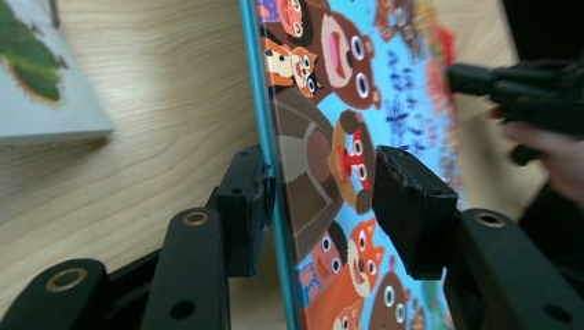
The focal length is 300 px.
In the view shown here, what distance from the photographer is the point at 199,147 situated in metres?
0.17

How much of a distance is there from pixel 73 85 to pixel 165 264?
111mm

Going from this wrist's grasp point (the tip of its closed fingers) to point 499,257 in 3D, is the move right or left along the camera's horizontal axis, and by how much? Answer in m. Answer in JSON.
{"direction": "right", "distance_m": 0.031}

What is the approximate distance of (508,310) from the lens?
49 millimetres

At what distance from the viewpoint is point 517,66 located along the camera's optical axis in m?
0.29

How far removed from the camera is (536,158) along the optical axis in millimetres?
311

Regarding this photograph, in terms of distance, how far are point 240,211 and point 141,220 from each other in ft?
0.35

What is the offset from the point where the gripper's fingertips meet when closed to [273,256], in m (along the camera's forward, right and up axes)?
(0.082, -0.022, -0.057)

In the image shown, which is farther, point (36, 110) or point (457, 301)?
point (36, 110)

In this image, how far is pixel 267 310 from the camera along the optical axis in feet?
0.62

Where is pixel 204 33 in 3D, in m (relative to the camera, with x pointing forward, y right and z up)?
(0.183, -0.054, 0.081)

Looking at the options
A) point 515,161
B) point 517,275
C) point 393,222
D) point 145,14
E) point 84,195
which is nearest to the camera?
point 517,275

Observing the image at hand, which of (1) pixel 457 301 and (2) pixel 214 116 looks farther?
(2) pixel 214 116

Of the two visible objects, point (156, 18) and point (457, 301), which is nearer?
point (457, 301)

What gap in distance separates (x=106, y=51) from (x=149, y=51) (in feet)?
0.07

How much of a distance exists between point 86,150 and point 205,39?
93mm

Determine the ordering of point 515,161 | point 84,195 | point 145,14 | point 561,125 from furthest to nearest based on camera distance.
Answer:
point 515,161 > point 561,125 > point 145,14 > point 84,195

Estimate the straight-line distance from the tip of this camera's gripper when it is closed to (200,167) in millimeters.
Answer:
89

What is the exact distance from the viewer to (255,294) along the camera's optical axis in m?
0.18

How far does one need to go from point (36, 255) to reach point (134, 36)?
0.12 metres

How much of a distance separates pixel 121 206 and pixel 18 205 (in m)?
0.04

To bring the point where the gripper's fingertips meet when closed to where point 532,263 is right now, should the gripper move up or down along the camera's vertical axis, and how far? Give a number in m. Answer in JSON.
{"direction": "down", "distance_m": 0.017}

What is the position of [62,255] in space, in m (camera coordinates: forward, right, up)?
(0.137, -0.106, -0.042)

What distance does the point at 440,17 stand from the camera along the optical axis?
0.33m

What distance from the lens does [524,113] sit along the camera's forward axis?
0.26 metres

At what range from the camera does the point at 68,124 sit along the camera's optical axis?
0.360 feet

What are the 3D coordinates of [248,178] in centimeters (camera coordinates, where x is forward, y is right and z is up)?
(8.2, -1.2, -0.4)
